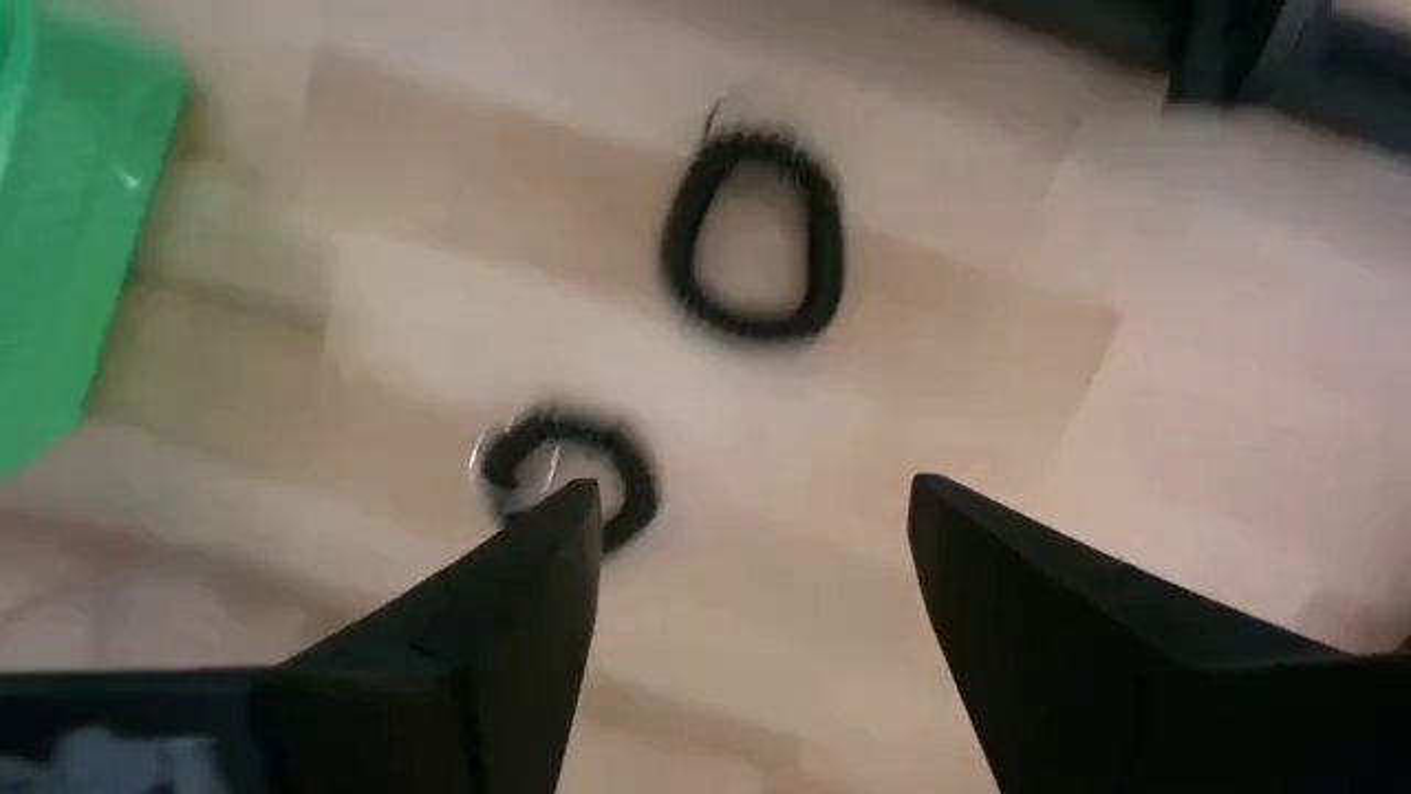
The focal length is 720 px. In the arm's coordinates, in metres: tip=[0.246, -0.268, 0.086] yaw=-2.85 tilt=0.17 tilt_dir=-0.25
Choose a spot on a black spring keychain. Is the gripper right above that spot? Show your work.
Black spring keychain: pixel (746, 144)
Going straight down, the gripper lands at: (792, 369)
Gap right in the image ≈ -0.013 m
Gap up in the image ≈ 0.060 m
Image right, in the arm's axes = (cos(yaw), sin(yaw)) = (cos(-2.85), sin(-2.85)) = (-0.958, -0.287)
Image up, in the arm's axes = (-sin(yaw), cos(yaw)) = (0.287, -0.958)
Move = gap right · image right + gap up · image up = -0.013 · (-0.958, -0.287) + 0.060 · (0.287, -0.958) = (0.030, -0.054) m
New position = tip + move = (0.246, -0.268) + (0.030, -0.054) = (0.276, -0.322) m
Distance to move = √(0.030² + (-0.054)²) = 0.062 m
Lined up (within 0.02 m)? 0.062 ≥ 0.02, so no
